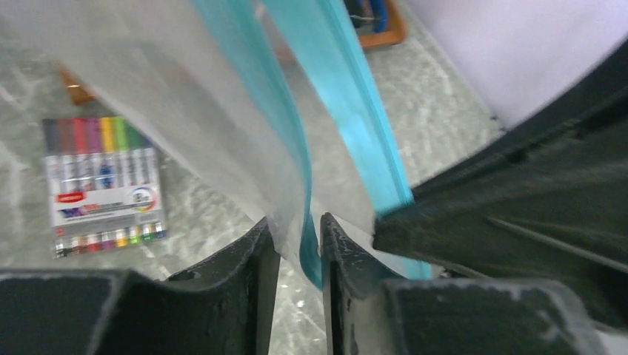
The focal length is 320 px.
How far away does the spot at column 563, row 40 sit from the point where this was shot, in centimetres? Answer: 52.1 centimetres
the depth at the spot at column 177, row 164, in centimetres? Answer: 36.7 centimetres
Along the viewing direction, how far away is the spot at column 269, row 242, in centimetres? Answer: 11.6 centimetres
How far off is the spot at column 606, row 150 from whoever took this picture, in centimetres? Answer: 7.6 centimetres
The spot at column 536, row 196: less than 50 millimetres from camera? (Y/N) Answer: N
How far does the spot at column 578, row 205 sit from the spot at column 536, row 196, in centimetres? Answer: 1.1 centimetres
